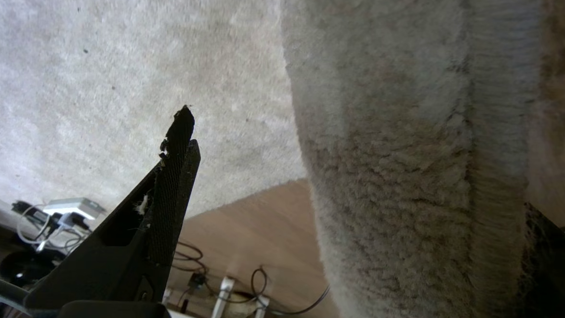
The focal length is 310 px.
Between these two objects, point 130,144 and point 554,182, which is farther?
point 130,144

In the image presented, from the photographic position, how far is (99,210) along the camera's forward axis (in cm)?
79.4

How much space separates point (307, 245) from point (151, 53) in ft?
1.42

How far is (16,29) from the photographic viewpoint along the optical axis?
13.90 inches

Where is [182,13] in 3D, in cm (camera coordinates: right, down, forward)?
(-8.7, -12.6, 27.7)

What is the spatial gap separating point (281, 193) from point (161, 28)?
273mm

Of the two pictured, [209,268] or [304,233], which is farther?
[209,268]

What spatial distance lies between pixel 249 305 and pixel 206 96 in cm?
106.0

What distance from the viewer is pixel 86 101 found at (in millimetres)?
428

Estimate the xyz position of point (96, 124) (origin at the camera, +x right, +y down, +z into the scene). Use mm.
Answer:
(-276, -51, 471)

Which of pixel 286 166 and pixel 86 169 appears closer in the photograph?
pixel 286 166

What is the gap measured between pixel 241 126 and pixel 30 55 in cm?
26.5

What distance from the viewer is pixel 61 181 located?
721 mm

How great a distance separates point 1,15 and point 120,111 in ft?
0.47

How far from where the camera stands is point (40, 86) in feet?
1.41

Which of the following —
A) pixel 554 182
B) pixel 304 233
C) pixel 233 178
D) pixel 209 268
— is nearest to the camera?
pixel 554 182

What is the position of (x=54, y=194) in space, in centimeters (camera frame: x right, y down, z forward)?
(-59.4, 9.4, 82.1)

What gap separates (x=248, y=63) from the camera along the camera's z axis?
0.30 meters

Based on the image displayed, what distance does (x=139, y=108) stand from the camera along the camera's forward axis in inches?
15.98

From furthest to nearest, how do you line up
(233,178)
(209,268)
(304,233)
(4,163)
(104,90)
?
(209,268) > (4,163) > (304,233) > (233,178) > (104,90)

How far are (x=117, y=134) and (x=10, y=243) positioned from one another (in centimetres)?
161.7

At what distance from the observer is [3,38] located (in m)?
0.37

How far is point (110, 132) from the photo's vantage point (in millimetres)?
478
